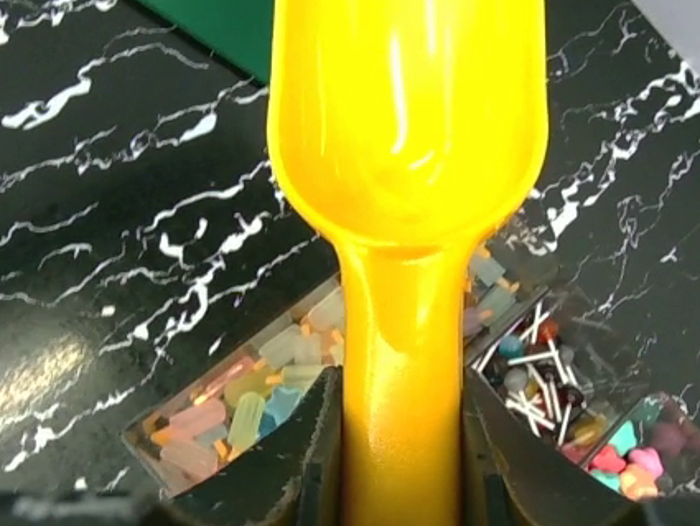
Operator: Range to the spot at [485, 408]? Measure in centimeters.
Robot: 11.3 centimetres
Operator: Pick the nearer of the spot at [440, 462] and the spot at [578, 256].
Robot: the spot at [440, 462]
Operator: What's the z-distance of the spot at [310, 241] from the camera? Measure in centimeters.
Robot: 39.2 centimetres
